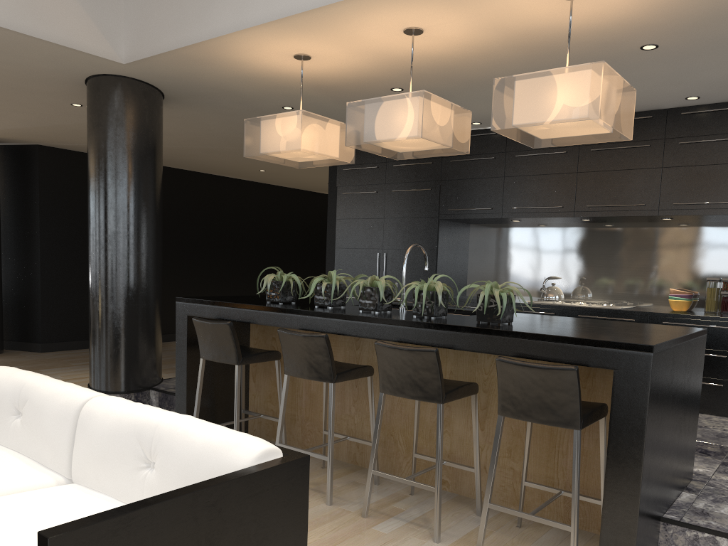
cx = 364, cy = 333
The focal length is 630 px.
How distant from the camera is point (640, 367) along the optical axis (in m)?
2.53

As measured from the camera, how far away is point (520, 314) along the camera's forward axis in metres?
3.94

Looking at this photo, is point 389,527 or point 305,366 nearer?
point 389,527

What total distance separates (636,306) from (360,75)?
347cm

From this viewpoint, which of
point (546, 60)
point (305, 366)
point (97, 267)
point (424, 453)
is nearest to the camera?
point (305, 366)

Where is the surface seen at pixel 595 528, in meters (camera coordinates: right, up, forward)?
(1.20, -1.01, 3.26)

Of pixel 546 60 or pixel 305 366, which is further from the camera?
pixel 546 60

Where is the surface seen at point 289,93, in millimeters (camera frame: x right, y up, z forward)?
(-619, 1997, 5230)

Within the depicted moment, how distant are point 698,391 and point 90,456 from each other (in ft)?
9.89

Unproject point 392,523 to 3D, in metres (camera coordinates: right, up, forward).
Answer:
(0.15, -1.00, 3.29)

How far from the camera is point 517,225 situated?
6.80 metres

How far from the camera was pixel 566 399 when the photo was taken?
8.68 feet

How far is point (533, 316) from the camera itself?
380cm

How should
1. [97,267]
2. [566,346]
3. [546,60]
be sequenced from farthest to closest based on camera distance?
[97,267], [546,60], [566,346]

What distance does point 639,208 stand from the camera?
5395 millimetres

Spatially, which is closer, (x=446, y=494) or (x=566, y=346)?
(x=566, y=346)

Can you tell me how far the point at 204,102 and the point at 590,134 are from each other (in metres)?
3.67

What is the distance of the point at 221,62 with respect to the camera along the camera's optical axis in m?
4.48

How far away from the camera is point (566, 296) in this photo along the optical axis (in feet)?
21.4

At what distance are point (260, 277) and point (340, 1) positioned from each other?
832 cm

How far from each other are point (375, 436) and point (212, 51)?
9.31ft

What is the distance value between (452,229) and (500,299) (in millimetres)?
3847

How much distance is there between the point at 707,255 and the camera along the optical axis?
5711 mm
